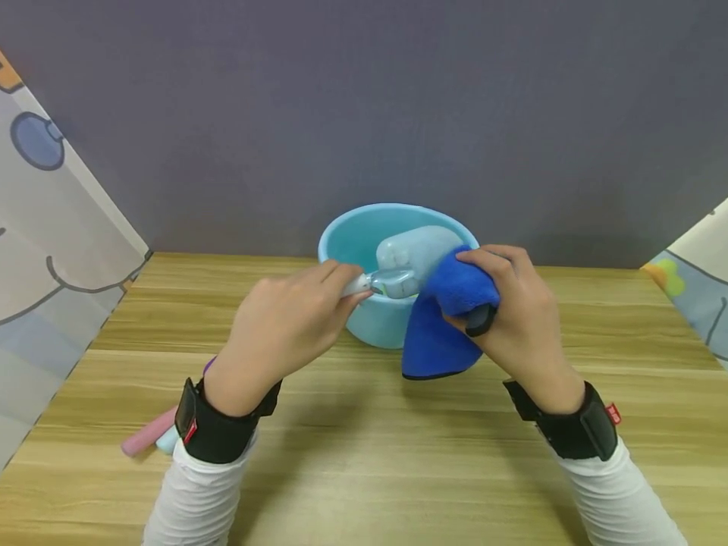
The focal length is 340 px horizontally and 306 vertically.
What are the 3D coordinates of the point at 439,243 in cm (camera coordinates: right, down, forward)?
(7.0, -3.0, 31.7)

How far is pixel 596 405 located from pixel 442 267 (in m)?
0.188

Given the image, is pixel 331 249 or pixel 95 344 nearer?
pixel 331 249

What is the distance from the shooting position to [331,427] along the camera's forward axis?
45.9 cm

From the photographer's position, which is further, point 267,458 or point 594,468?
point 267,458

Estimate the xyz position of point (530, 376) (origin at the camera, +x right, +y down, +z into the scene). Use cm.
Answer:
(14.7, 10.1, 30.3)

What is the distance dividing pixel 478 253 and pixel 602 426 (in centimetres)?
19.8

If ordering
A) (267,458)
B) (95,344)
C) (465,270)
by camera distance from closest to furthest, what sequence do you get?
1. (465,270)
2. (267,458)
3. (95,344)

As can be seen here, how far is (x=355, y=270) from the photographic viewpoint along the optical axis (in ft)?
0.956

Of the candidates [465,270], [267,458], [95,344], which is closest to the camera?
[465,270]

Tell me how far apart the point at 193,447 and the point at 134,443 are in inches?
8.42

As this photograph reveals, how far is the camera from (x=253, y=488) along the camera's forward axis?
40.3 centimetres

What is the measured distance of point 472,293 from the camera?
0.282 m

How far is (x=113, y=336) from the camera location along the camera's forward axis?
0.550m

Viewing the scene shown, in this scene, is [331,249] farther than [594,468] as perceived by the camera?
Yes

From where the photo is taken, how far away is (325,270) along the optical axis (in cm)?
28.8

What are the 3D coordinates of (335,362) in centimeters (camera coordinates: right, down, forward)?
(-4.4, 15.4, 53.3)

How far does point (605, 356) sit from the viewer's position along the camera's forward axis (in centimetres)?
54.5

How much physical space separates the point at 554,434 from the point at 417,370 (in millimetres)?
150

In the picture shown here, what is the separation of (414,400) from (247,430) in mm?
272

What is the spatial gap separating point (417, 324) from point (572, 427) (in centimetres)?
17.2

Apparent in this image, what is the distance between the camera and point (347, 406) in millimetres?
480

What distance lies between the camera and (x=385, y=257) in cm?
31.1
